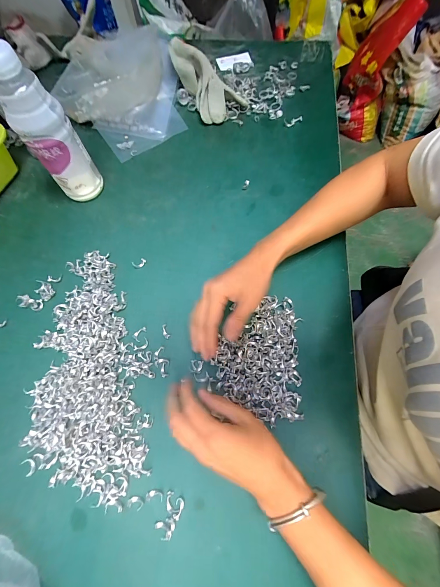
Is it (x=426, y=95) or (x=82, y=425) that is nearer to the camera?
(x=82, y=425)

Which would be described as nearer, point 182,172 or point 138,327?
point 138,327

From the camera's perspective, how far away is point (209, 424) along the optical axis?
9.12 inches

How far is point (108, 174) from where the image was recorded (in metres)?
0.47

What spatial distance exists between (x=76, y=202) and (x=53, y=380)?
298 mm

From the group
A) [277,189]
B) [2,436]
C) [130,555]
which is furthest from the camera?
[277,189]

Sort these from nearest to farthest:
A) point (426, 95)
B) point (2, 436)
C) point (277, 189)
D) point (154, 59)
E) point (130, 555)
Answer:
1. point (130, 555)
2. point (2, 436)
3. point (277, 189)
4. point (154, 59)
5. point (426, 95)

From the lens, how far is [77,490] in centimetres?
28.3

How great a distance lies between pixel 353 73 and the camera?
49.70 inches

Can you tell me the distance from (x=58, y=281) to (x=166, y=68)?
456mm

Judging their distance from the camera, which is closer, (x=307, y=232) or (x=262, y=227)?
(x=307, y=232)

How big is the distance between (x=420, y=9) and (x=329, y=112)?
1.03m

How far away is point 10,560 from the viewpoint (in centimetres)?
24.1

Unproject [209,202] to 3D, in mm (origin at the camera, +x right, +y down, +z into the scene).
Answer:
(-18, -157, 440)

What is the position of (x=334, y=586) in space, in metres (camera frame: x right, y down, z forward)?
(0.091, 0.233, 0.198)

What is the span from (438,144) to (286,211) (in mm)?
202

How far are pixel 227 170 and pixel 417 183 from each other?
0.29m

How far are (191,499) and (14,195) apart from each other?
21.72 inches

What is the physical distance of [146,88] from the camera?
1.635 feet

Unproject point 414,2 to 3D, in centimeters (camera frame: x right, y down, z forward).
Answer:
(73.6, -109.8, 96.8)

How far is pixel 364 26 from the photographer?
4.175ft

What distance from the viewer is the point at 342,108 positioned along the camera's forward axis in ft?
4.54

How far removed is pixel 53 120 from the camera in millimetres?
331
